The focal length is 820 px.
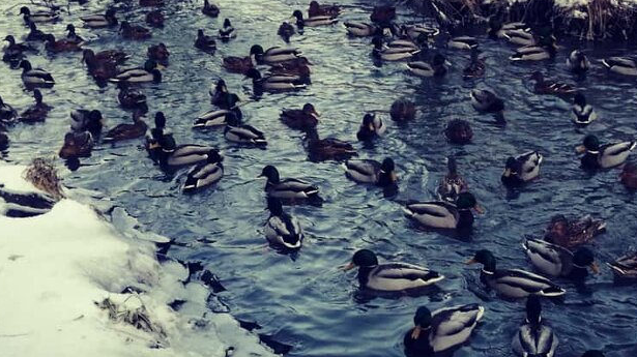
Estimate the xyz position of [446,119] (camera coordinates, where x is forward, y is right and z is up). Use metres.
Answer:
(13.75, 2.18, 1.00)

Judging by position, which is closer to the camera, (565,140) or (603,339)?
(603,339)

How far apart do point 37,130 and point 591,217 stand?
927 centimetres

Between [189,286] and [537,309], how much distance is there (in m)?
3.88

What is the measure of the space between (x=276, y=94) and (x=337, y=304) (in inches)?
275

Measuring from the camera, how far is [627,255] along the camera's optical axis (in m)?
9.23

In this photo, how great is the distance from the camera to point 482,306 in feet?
28.5

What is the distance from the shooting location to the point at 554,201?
421 inches

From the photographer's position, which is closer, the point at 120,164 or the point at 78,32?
the point at 120,164

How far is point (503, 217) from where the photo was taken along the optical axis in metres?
10.5

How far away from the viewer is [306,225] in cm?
1081

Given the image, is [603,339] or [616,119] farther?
[616,119]

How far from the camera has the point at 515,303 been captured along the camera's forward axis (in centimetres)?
878

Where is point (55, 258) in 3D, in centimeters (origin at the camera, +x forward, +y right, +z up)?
(890, -265, -80)

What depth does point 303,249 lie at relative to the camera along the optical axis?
10.2 m

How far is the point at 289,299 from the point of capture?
9.28 metres

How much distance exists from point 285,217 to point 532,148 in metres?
4.25

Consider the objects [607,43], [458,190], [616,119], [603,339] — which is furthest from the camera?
[607,43]

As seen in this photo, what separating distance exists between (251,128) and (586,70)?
20.9 feet

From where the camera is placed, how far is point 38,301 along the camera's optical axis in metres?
8.04

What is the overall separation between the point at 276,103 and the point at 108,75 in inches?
142

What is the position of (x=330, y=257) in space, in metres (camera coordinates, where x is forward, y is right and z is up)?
(10.06, 0.17, -0.94)

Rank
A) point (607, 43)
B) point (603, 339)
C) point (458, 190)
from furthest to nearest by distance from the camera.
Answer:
point (607, 43) → point (458, 190) → point (603, 339)
